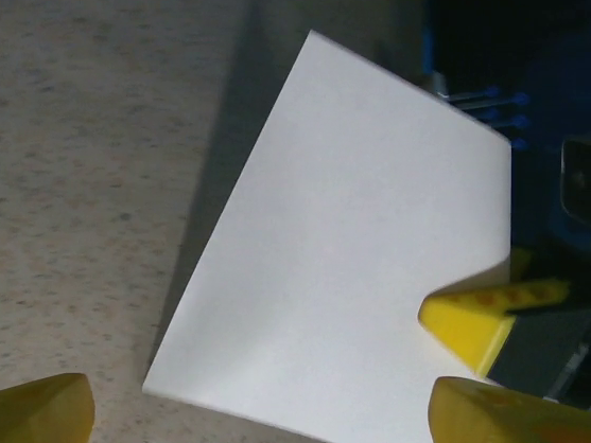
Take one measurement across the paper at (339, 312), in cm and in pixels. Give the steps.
Physical size: about 17.1 cm
Edges: (290, 429), (432, 97)
Apparent size = sqrt((432 - 290)^2 + (429 - 97)^2) = 361 px
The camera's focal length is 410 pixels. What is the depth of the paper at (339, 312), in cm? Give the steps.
Distance = focal length * physical size / apparent size = 410 * 17.1 / 361 = 19.4 cm
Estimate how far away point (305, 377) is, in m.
0.194
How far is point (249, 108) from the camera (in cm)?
29.5
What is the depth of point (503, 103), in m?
0.662
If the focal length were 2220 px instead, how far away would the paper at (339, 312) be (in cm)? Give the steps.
Distance = focal length * physical size / apparent size = 2220 * 17.1 / 361 = 105.2 cm
